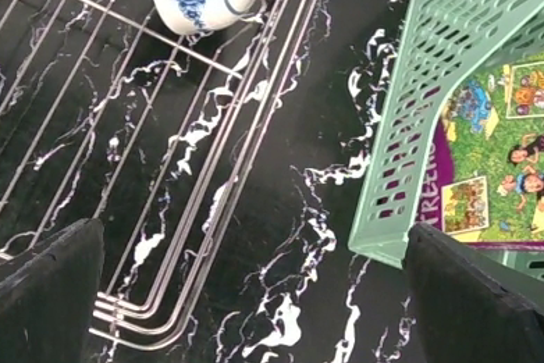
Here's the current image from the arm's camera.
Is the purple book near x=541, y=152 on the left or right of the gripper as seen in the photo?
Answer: Right
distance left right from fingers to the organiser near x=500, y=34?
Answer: 0.166m right
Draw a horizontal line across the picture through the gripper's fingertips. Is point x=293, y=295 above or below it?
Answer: Below
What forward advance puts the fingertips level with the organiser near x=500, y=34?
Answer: 0.217m
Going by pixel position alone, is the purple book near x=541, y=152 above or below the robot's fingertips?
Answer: Above
